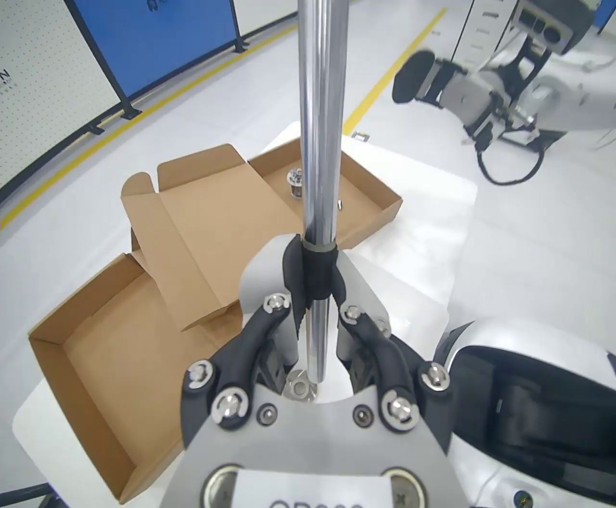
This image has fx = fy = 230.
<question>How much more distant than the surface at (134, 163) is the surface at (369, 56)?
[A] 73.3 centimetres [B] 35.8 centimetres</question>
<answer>A</answer>
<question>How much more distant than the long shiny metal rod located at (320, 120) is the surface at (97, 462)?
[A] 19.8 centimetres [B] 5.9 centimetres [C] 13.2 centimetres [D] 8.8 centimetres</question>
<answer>A</answer>
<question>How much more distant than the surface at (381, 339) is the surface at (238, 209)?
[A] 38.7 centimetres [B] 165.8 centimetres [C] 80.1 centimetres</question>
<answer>A</answer>
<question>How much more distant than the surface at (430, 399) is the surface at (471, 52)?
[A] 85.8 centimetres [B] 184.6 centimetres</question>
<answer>B</answer>
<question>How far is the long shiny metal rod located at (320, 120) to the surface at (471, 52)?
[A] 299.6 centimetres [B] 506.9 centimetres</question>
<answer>A</answer>
